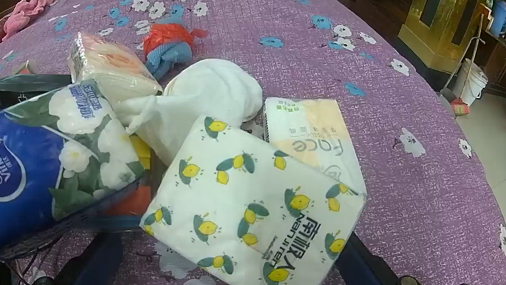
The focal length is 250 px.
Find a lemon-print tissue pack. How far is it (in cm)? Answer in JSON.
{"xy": [250, 204], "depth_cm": 8.4}
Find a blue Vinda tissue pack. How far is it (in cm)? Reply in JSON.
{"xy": [37, 167], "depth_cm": 6.5}
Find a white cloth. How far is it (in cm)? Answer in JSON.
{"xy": [206, 96], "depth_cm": 12.6}
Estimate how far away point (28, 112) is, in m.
0.071
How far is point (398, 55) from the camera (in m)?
0.210
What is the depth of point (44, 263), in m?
0.098
